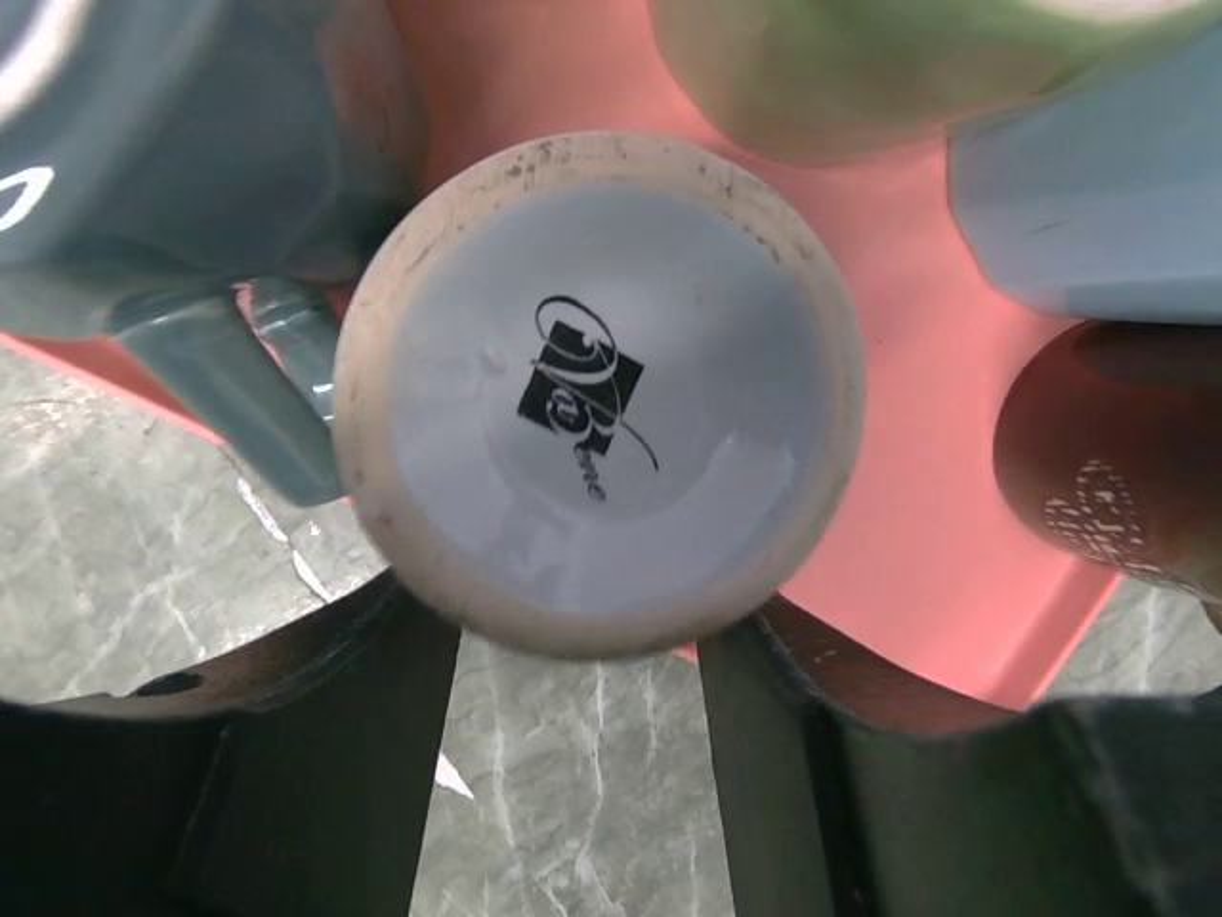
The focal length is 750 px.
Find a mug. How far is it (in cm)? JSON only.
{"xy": [600, 377], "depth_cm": 9.7}
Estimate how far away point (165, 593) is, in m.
0.19
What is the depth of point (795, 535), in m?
0.10
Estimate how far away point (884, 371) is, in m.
0.20
